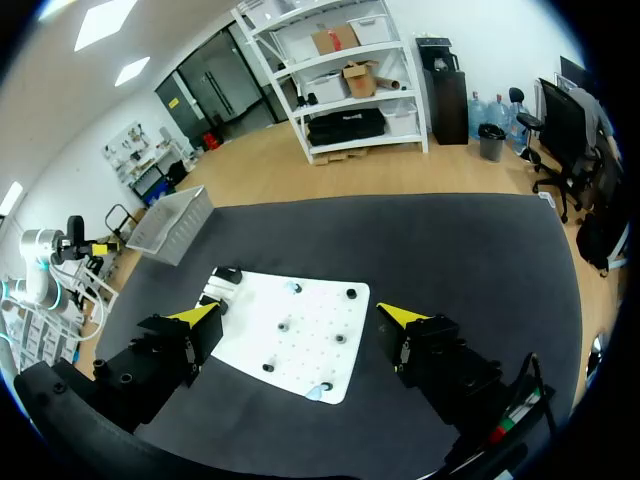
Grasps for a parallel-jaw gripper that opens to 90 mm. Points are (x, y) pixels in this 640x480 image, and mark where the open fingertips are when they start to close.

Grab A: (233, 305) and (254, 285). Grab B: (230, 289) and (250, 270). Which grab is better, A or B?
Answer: B

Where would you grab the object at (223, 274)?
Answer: [[231, 297], [232, 261]]

